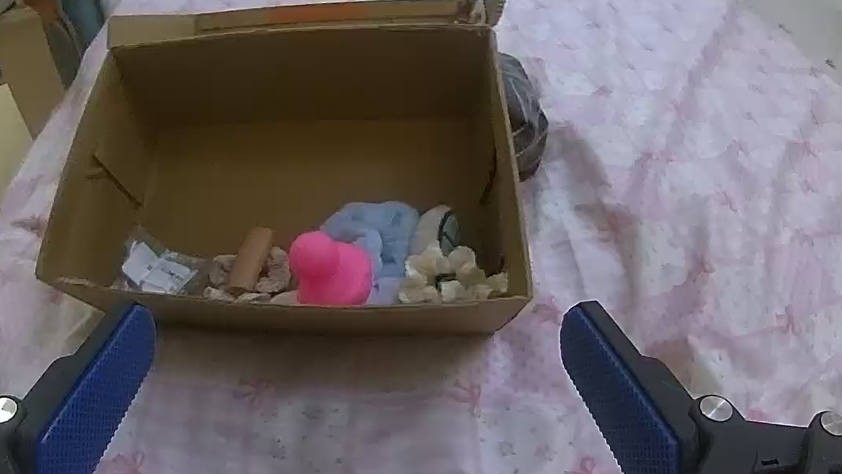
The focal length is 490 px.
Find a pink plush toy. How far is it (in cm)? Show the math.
Pixel: (330, 269)
Edges: (290, 268), (372, 268)
Size in pixels = 372 − 290 = 82 px
Physical size ≈ 4.6 cm
Distance = focal length × physical size / size in pixels = 490 × 4.6 / 82 = 27.5 cm
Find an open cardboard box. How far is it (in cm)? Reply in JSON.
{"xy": [287, 126], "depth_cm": 40.6}
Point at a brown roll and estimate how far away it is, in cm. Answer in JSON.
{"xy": [251, 253], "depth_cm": 33.5}
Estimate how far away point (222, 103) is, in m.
0.389
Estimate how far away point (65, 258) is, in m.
0.271
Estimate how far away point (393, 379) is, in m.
0.273
